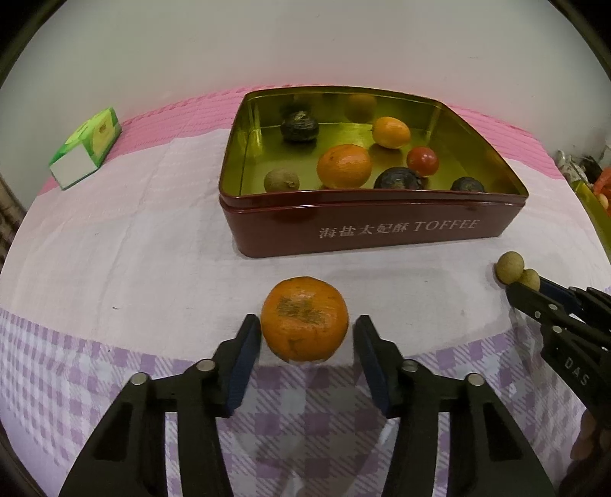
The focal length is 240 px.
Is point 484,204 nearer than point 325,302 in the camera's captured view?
No

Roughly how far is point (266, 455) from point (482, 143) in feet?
0.989

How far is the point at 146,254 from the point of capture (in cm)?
15.2

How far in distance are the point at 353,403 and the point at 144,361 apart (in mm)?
125

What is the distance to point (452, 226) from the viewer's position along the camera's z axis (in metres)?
0.142

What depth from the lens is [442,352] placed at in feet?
0.383

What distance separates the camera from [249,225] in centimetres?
12.5

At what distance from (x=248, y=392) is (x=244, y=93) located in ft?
1.287

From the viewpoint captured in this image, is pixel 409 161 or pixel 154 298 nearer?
pixel 154 298

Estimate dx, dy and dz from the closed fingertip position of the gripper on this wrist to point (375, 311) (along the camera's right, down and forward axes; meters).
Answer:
(0.040, -0.004, 0.001)

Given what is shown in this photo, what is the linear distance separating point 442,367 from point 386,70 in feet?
1.385

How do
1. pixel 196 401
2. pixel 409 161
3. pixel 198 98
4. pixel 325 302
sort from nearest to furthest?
pixel 196 401 → pixel 325 302 → pixel 409 161 → pixel 198 98

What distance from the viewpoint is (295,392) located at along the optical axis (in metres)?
0.109

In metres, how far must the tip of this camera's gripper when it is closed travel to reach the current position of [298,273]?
0.030

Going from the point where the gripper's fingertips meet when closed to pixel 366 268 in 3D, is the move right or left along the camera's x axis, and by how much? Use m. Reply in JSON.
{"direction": "right", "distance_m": 0.037}

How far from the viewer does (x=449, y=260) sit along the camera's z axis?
5.87 inches

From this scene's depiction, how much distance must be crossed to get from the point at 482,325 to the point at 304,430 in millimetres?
130

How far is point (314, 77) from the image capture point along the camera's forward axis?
0.309 meters

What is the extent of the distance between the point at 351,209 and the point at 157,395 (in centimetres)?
12.2

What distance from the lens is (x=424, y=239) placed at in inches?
6.00

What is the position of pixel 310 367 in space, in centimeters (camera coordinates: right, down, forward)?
(0.2, 5.7, 11.6)

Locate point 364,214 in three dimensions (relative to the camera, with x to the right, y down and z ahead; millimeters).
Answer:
(31, -24, 125)

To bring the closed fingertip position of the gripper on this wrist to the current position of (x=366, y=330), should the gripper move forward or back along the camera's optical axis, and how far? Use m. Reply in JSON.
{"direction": "back", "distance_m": 0.029}

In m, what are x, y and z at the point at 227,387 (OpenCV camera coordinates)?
(-0.027, 0.044, 0.069)

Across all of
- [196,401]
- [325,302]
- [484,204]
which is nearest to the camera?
[196,401]

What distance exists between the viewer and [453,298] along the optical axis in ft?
0.442

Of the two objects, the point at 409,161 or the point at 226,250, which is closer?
the point at 226,250
